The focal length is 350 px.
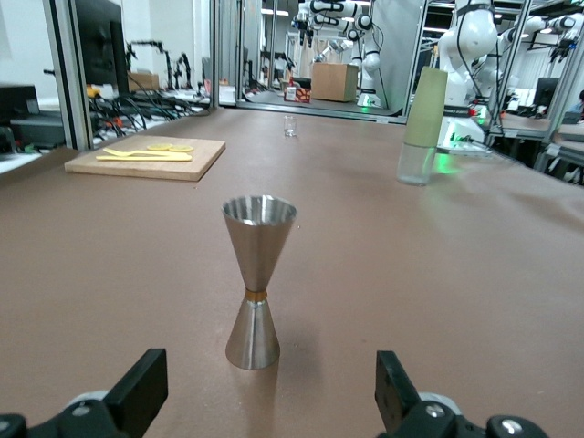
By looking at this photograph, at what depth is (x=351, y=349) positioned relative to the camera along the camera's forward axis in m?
0.277

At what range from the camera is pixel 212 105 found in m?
1.885

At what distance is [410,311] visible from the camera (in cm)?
33.2

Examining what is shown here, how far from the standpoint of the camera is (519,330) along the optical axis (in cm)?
31.8

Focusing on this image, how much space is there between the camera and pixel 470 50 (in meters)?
1.040

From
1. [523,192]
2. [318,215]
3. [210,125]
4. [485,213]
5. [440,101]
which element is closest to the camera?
[318,215]

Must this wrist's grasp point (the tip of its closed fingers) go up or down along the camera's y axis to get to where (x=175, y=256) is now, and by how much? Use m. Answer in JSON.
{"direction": "up", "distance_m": 0.025}

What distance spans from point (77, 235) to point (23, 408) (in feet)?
0.810

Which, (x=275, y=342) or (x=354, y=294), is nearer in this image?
(x=275, y=342)

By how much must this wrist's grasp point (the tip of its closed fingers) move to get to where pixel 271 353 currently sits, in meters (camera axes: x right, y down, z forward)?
(-0.007, 0.034, 0.094)

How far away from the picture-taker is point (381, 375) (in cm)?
13.6

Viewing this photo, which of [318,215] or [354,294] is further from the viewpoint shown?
[318,215]

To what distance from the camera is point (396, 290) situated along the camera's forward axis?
1.195 ft

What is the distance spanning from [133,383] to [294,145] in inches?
38.66

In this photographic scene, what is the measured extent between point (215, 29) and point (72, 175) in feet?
4.437

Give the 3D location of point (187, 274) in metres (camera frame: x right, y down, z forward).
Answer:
(-0.110, 0.052, 0.358)

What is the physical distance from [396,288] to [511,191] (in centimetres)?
58.3

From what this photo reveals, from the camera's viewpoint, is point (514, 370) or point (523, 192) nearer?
point (514, 370)

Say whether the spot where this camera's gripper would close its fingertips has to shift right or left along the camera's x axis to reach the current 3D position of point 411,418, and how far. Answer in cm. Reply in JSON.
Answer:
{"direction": "right", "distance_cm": 4.3}

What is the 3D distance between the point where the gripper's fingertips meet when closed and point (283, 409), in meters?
0.081

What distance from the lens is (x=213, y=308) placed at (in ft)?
1.017

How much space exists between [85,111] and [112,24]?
807 millimetres

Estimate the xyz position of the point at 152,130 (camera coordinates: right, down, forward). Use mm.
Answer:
(-447, -288, 1103)

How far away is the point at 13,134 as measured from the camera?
0.768m

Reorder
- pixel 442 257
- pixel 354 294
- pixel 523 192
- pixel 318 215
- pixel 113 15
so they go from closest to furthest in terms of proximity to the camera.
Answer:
pixel 354 294, pixel 442 257, pixel 318 215, pixel 523 192, pixel 113 15

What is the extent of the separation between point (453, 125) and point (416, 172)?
20.91 inches

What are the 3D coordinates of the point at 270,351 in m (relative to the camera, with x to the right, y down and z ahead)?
(-0.018, 0.094, 0.258)
